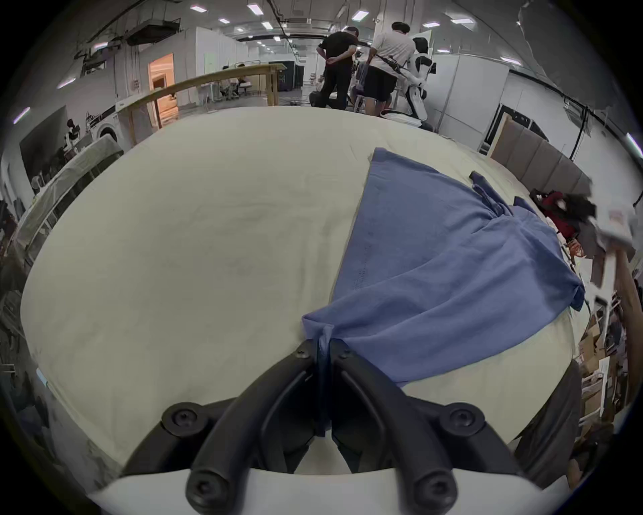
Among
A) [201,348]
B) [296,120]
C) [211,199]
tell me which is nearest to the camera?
[201,348]

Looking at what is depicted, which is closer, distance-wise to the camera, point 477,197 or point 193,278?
point 193,278

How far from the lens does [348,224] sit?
0.198m

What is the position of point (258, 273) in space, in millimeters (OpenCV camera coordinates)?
(-52, 13, 151)

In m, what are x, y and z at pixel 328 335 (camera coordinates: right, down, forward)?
(0.005, 0.055, 0.128)

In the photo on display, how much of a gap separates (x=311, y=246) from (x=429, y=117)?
3.998m

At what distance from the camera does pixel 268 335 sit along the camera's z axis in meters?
0.121

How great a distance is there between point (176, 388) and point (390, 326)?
173mm

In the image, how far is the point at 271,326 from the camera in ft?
0.412

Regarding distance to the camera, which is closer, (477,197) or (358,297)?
(358,297)

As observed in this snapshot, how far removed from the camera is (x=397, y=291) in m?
0.160

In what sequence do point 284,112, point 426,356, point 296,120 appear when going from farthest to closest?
point 284,112 → point 296,120 → point 426,356

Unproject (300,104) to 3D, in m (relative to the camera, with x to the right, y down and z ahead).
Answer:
(-0.431, -3.125, 3.057)

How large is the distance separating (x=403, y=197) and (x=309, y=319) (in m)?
0.227

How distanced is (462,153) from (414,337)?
0.897 meters

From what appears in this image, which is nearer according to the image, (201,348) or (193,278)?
(201,348)

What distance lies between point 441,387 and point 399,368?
0.162 feet

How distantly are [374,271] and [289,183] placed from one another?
0.163 m

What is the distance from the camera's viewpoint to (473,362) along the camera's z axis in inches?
5.20

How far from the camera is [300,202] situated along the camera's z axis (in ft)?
0.707

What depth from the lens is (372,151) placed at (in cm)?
36.3

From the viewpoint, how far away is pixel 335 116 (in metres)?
0.623

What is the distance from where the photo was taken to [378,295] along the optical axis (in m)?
0.153
